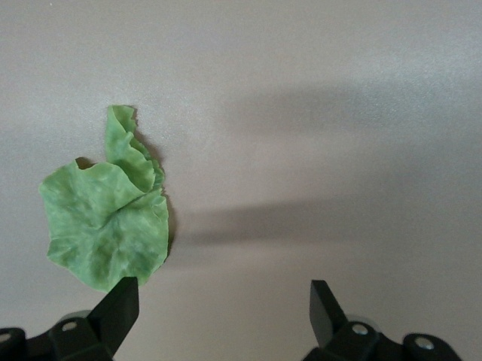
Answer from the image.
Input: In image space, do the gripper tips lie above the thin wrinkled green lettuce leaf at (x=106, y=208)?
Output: no
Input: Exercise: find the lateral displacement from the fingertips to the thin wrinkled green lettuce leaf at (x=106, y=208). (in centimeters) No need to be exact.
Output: 9 cm to the left
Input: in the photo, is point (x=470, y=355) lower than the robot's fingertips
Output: yes
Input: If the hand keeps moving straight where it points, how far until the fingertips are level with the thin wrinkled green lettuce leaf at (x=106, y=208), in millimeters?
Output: 54 mm
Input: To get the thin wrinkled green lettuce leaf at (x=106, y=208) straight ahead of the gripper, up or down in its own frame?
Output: up
